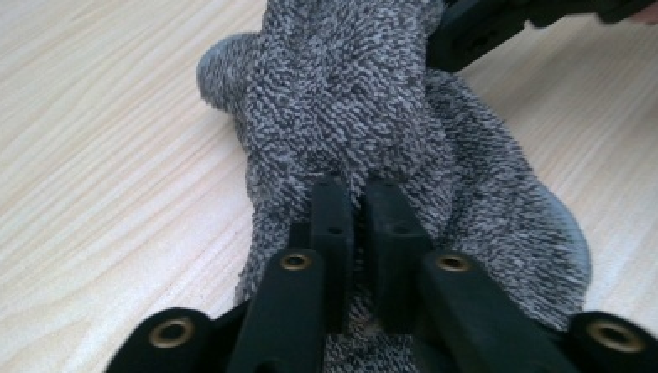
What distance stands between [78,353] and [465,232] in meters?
0.153

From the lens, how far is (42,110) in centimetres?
20.5

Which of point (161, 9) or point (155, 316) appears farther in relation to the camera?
point (161, 9)

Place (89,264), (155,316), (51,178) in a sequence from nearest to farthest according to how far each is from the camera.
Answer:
(155,316), (89,264), (51,178)

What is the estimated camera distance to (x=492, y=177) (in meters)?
0.125

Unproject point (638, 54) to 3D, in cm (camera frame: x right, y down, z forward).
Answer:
(14.7, -6.3, 17.5)

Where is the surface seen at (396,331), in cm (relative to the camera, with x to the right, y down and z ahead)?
(1.5, 3.1, 7.9)

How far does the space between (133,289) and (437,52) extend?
0.509ft

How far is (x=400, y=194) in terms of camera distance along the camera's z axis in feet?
0.303

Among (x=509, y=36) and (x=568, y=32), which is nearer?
(x=509, y=36)

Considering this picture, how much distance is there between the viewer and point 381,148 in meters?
0.098

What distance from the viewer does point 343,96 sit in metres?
0.100

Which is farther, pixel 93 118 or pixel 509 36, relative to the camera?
pixel 93 118

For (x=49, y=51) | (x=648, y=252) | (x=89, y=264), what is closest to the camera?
(x=648, y=252)

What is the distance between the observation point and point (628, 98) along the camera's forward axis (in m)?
0.164

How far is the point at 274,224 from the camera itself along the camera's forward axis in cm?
10.1

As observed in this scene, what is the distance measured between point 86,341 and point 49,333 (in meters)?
0.018

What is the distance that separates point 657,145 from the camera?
15.2cm

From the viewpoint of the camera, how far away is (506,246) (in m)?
0.111

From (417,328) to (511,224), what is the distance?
5.7 centimetres

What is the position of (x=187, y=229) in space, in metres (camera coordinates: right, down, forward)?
(-0.062, 0.019, 0.159)

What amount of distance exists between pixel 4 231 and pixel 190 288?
10.4 centimetres
